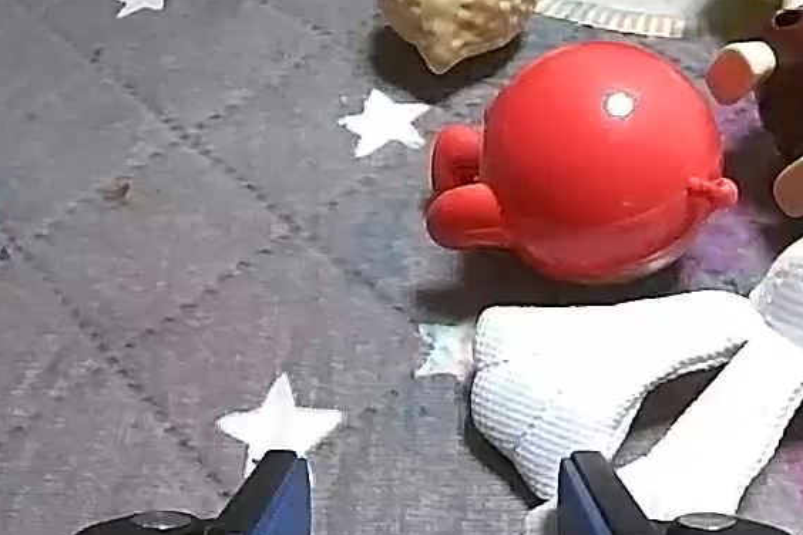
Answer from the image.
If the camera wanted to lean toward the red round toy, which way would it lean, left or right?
right
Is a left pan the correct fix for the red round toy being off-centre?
no
